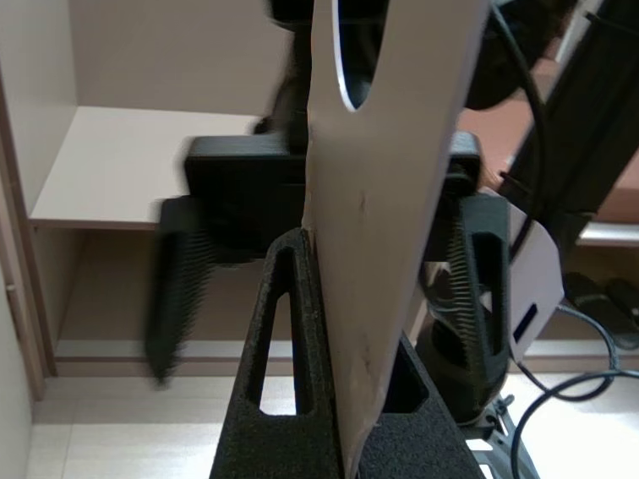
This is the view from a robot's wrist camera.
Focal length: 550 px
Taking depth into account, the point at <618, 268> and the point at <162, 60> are 127.6cm apart.
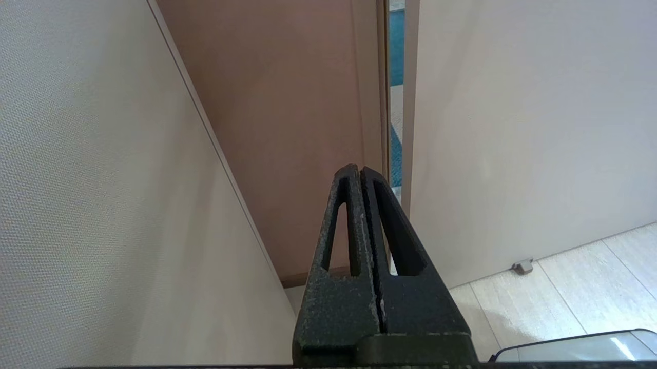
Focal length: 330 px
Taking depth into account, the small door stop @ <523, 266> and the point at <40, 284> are 92.4cm apart.
